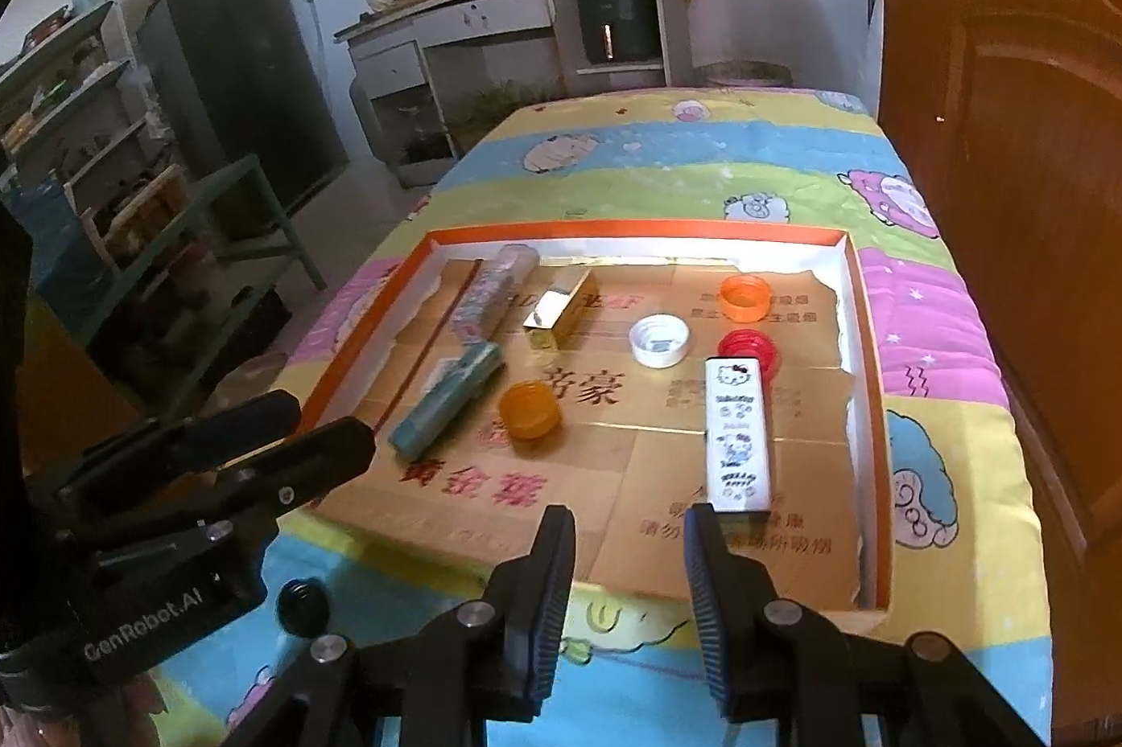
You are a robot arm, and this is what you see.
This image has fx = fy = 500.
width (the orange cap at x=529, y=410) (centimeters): 2.9
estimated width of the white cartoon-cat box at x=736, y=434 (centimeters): 2.7
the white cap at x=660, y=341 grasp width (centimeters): 3.1
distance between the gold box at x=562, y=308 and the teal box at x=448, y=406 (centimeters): 8.4
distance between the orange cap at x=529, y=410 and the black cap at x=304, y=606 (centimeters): 15.8
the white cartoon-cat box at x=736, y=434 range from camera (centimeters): 20.5
